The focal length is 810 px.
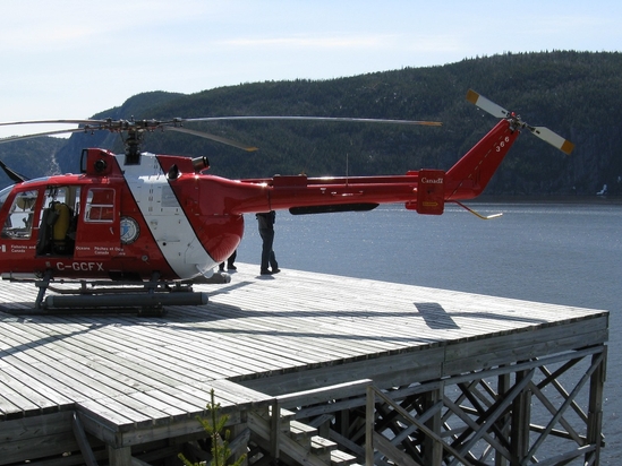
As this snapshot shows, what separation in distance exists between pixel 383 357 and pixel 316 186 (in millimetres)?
4032

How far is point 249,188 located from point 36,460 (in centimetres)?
614

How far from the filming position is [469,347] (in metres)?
10.6

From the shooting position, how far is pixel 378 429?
37.2ft

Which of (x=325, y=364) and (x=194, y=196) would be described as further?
(x=194, y=196)

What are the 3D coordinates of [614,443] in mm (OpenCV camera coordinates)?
(6932, 4826, 18774)

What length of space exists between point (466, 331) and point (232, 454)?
4740 millimetres

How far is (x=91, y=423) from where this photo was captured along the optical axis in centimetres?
690

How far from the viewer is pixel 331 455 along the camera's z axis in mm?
7676

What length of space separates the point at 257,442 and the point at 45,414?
191 cm

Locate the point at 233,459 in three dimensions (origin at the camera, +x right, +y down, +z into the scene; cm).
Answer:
(-68, 201, 718)

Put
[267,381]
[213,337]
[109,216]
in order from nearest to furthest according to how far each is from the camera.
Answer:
[267,381] → [213,337] → [109,216]

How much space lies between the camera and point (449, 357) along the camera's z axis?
33.9ft

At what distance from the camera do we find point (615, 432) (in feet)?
63.3

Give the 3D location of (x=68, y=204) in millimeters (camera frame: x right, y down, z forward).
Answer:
(-3746, -446, 12473)

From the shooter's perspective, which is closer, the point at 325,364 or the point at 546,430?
the point at 325,364

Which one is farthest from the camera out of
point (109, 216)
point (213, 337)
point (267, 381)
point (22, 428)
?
point (109, 216)

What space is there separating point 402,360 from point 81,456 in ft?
13.4

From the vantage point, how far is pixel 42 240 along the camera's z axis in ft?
40.4

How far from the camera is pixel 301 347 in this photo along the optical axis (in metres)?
9.66

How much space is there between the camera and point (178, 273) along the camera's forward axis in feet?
41.2

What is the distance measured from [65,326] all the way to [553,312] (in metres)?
7.20

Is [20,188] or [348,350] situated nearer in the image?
[348,350]
